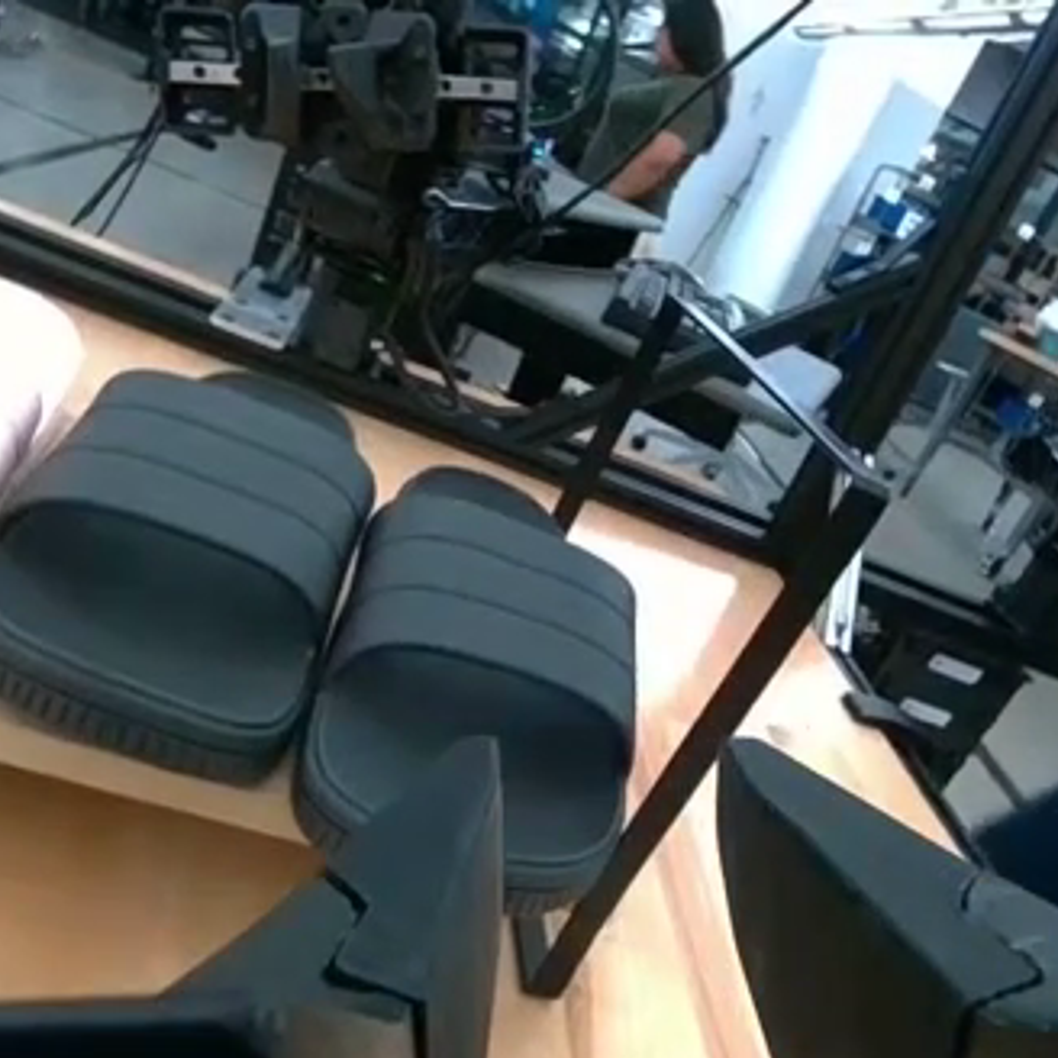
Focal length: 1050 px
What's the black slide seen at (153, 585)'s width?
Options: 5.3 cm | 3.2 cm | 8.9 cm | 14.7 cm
8.9 cm
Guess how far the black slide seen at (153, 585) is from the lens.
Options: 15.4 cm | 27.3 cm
27.3 cm
